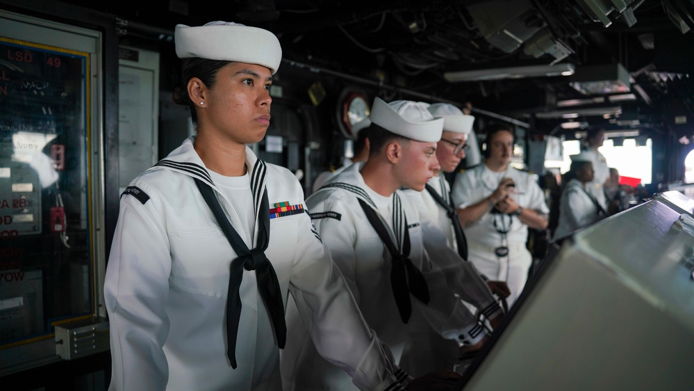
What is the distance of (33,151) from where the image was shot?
7.44ft

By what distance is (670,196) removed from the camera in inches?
71.2

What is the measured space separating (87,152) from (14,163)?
0.30 meters

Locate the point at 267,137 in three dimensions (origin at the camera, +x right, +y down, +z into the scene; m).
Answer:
(-0.71, -0.52, 4.50)

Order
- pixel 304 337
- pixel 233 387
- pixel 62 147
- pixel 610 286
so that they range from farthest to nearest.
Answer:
pixel 62 147 → pixel 304 337 → pixel 233 387 → pixel 610 286

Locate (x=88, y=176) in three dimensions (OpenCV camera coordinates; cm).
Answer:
(-124, -9, 241)

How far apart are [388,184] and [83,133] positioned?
147 cm

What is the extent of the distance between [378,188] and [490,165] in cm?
198

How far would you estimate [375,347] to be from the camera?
4.74 ft

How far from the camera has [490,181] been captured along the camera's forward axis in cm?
403

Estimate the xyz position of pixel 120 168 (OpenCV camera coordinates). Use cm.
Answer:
(-130, -16, 290)

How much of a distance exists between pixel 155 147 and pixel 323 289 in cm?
191

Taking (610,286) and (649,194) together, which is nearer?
(610,286)

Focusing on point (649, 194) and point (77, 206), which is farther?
point (649, 194)

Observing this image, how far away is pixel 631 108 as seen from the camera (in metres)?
9.35

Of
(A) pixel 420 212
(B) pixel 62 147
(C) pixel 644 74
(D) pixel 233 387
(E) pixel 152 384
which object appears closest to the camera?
(E) pixel 152 384

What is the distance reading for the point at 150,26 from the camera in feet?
9.26

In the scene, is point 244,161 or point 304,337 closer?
point 244,161

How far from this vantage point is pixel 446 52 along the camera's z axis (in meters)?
4.95

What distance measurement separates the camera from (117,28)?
2441 millimetres

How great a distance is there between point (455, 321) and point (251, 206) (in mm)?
1166

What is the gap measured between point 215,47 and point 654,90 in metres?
8.81

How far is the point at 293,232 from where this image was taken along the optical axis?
5.20ft
